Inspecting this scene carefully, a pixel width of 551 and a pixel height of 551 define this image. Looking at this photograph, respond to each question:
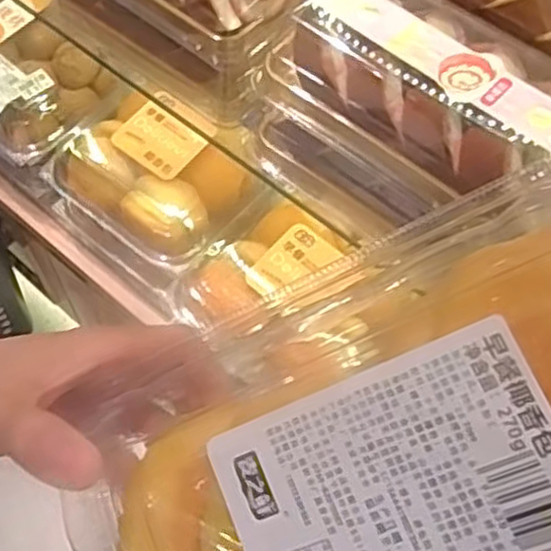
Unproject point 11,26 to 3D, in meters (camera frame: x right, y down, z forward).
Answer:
(-0.322, -0.304, 0.846)

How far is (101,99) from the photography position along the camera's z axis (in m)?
0.852

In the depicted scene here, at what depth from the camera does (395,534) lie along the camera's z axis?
19.4cm

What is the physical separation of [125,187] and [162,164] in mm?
49

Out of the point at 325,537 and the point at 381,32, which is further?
the point at 381,32

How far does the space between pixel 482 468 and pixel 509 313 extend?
41 mm

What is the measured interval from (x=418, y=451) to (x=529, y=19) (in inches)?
15.41

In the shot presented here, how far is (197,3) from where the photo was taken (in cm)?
48.9

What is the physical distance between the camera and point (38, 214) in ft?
3.107

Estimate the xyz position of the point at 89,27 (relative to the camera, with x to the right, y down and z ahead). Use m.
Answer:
(-0.163, -0.217, 0.615)

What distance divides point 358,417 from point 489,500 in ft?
0.120

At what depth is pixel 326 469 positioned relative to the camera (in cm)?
20.2

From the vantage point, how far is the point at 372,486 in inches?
7.76

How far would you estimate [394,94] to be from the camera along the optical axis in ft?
1.468

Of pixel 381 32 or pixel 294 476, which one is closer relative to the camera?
pixel 294 476

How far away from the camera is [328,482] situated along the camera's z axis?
0.201 metres

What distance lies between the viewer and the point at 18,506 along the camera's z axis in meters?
1.299

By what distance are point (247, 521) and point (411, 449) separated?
0.050 meters

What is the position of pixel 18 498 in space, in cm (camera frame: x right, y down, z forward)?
(-46.7, 40.2, 130.9)

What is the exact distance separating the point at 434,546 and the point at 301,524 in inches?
1.37

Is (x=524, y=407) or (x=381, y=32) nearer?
(x=524, y=407)
